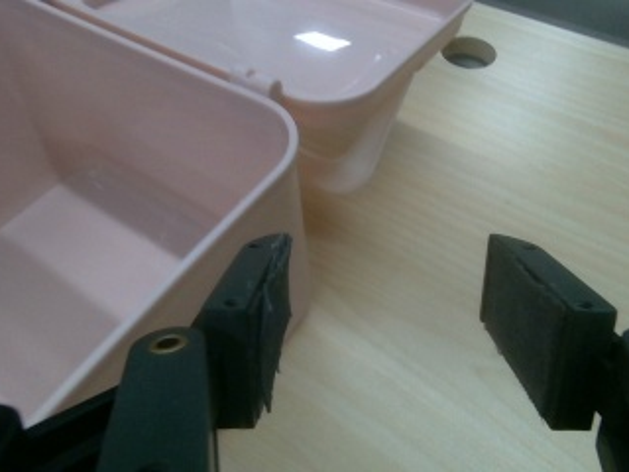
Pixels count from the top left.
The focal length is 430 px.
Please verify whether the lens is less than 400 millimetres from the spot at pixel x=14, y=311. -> Yes.
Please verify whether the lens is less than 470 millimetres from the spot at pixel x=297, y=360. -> Yes.
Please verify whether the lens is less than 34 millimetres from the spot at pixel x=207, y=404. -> No.
